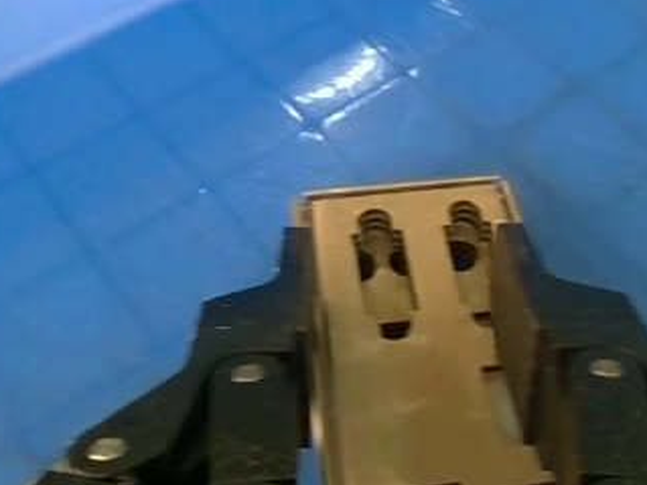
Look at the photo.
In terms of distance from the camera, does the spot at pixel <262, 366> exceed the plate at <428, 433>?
no
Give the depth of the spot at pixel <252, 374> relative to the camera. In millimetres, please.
118 millimetres
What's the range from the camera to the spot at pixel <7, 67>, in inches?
8.9 inches
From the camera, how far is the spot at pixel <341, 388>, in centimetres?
15.1 centimetres
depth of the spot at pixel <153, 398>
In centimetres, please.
11.6 centimetres
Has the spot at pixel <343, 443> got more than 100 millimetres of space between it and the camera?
yes
